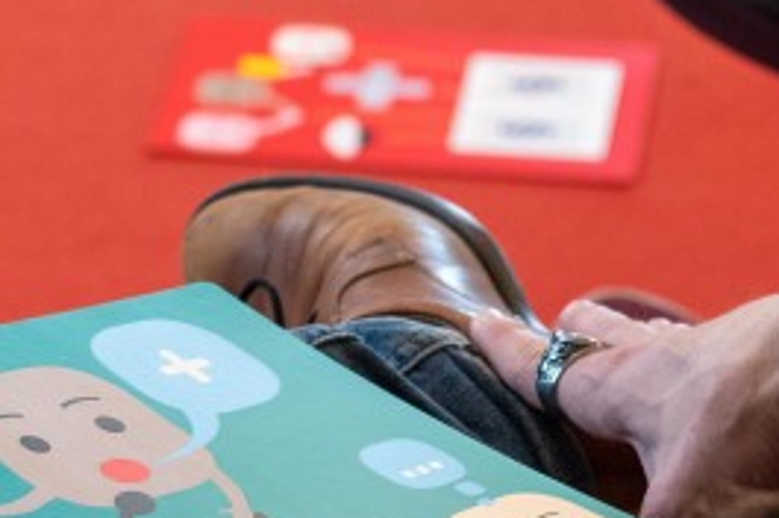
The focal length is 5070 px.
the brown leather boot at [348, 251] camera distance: 209.5 centimetres
